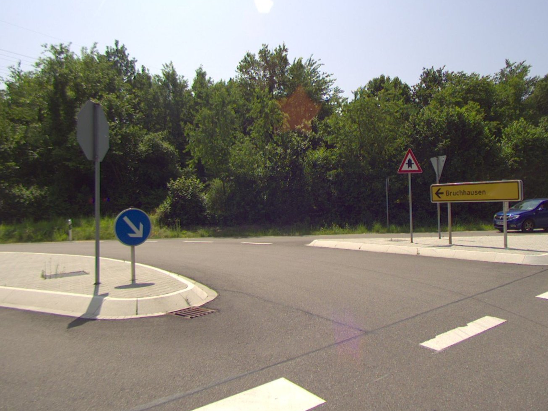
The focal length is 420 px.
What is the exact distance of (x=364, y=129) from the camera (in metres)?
25.2

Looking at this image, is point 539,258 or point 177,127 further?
point 177,127

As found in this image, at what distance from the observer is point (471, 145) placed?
25883mm

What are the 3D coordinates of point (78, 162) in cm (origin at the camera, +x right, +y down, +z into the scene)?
(-1332, -280, 2882)

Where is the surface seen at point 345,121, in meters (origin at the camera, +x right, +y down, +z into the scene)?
(4.60, -5.15, 26.28)

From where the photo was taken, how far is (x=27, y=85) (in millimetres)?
34776

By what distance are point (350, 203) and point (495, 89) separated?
74.8 feet

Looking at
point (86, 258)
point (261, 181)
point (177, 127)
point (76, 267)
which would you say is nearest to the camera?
point (76, 267)

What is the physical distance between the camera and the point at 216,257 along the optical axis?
35.9 ft

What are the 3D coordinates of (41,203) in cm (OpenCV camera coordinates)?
(-1520, -17, 2789)

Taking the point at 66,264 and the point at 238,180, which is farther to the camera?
the point at 238,180

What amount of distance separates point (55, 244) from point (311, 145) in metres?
18.1

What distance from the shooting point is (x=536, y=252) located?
9090mm

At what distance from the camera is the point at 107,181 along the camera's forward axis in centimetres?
3152

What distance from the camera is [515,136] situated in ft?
89.5

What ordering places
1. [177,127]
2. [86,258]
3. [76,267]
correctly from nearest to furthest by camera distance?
[76,267]
[86,258]
[177,127]

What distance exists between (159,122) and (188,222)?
569 inches

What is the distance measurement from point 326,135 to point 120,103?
1594cm

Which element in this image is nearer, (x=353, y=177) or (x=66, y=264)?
(x=66, y=264)

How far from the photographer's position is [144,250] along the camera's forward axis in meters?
13.6

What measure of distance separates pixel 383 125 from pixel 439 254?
1662cm

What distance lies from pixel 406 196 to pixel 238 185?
1079 centimetres

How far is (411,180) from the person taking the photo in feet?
87.7
